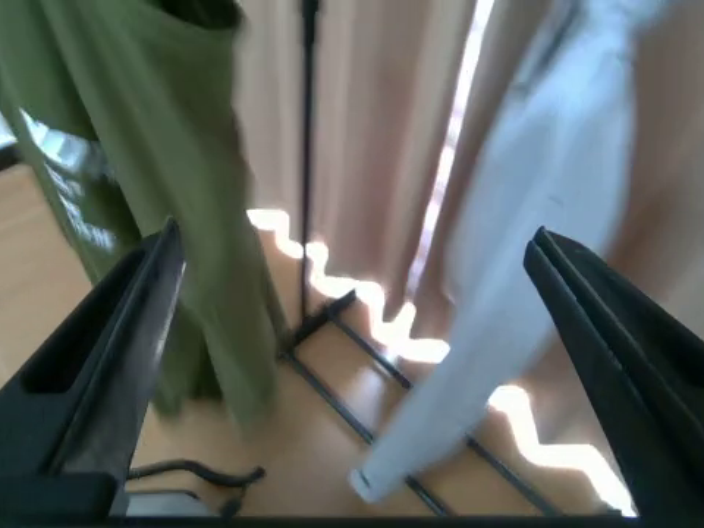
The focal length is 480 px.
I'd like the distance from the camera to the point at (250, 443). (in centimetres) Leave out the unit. 101.7
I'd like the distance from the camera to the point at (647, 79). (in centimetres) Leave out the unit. 57.6
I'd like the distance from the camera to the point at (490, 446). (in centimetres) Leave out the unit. 103.6
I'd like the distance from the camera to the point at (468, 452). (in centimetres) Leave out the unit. 102.5
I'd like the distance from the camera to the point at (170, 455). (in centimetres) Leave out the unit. 99.2
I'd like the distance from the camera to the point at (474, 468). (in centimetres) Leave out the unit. 100.0
